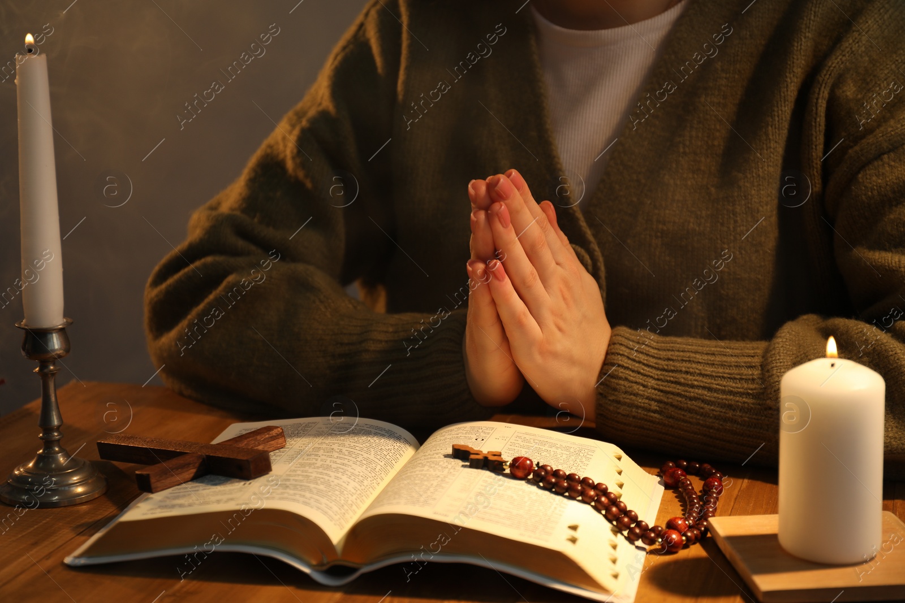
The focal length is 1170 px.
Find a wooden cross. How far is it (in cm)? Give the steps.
Location: (194, 456)
Edge pixels: (102, 458), (284, 445)
Apparent size = √((284 - 102)² + (458 - 445)²) = 182 px
Actual size ≈ 11.3 cm
Depth = focal length · actual size / apparent size = 1170 · 11.3 / 182 = 72.6 cm
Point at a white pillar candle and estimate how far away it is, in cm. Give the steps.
Location: (37, 194)
Edge pixels: (29, 33), (45, 324)
Apparent size = √((45 - 29)² + (324 - 33)²) = 291 px
Actual size ≈ 17.8 cm
Depth = focal length · actual size / apparent size = 1170 · 17.8 / 291 = 71.6 cm
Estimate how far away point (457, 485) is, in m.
0.679
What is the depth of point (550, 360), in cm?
83.5
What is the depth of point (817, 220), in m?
0.927
